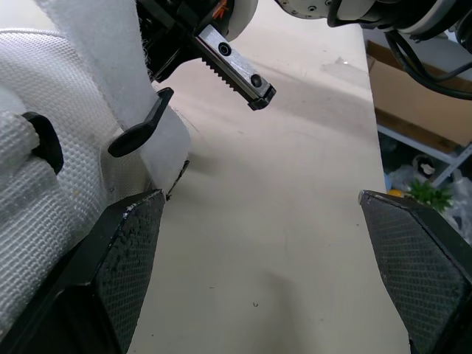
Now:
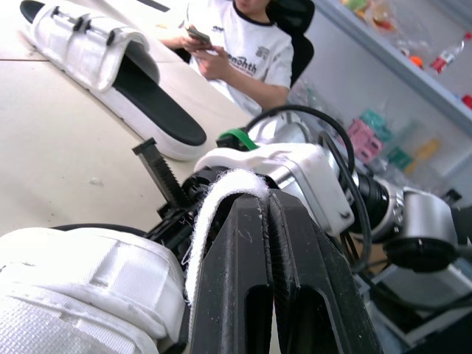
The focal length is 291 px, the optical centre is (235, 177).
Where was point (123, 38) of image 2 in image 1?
out of view
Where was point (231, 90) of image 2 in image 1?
out of view
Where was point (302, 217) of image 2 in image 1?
on the gripper
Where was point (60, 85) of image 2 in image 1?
out of view
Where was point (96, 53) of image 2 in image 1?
out of view
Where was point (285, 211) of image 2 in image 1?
on the gripper
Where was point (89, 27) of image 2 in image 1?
out of view
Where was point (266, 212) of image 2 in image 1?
on the gripper
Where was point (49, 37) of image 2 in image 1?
out of view
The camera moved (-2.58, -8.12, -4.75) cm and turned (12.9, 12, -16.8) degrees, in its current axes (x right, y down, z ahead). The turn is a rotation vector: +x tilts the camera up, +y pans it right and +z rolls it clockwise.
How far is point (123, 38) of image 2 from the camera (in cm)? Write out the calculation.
Match in image 1: out of view, so can't triangulate
Depth ≈ 29.8 cm
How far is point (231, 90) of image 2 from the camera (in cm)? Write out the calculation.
Match in image 1: out of view, so can't triangulate
Depth ≈ 102.9 cm
